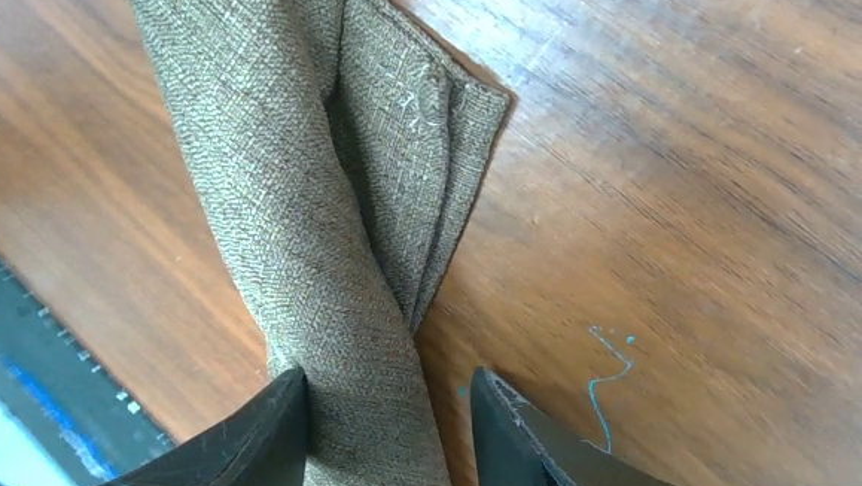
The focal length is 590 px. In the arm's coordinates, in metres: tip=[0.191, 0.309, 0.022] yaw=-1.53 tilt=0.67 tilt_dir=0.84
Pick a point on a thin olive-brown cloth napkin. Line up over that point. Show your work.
Thin olive-brown cloth napkin: pixel (334, 134)
Going straight down, the gripper lands at: (392, 382)
Offset right in the picture: about -0.021 m
Offset up in the picture: about 0.059 m
Picture right, in the arm's axes = (cos(yaw), sin(yaw)) = (cos(-1.53), sin(-1.53)) = (0.041, -0.999)
Picture up, in the arm's axes = (-sin(yaw), cos(yaw)) = (0.999, 0.041)
Move = offset right * picture right + offset up * picture up = -0.021 * (0.041, -0.999) + 0.059 * (0.999, 0.041) = (0.058, 0.023) m
Goal = tip + move = (0.191, 0.309) + (0.058, 0.023) = (0.249, 0.332) m
Length of the move = sqrt(0.058^2 + 0.023^2) = 0.062 m
Already lined up (within 0.02 m)? 0.062 >= 0.02, so no
